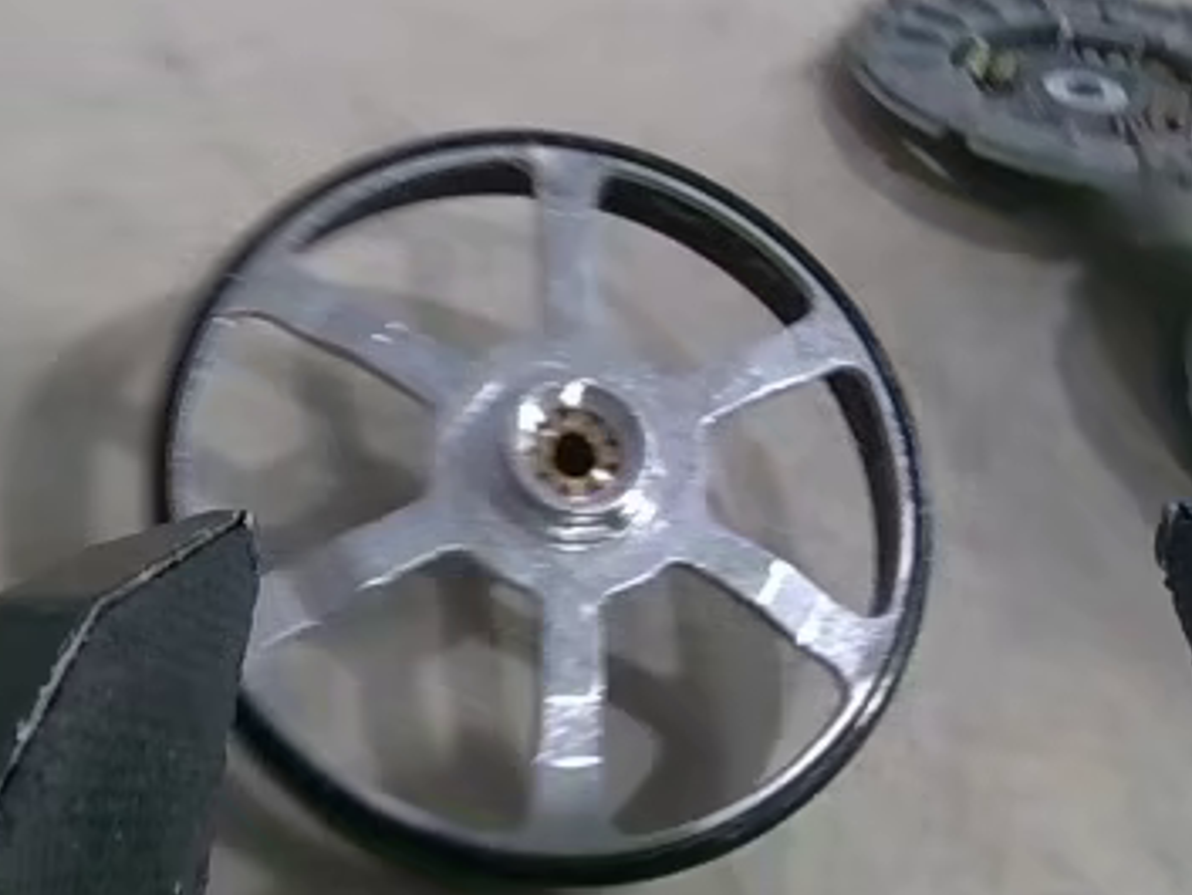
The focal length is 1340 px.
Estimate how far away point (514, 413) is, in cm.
15.1
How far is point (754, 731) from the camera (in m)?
0.162
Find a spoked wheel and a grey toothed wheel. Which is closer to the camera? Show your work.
Spoked wheel: at (572, 447), depth ≈ 15.4 cm
Grey toothed wheel: at (1082, 86), depth ≈ 26.7 cm
Comparison: 15.4 < 26.7
Answer: spoked wheel
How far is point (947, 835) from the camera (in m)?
0.163
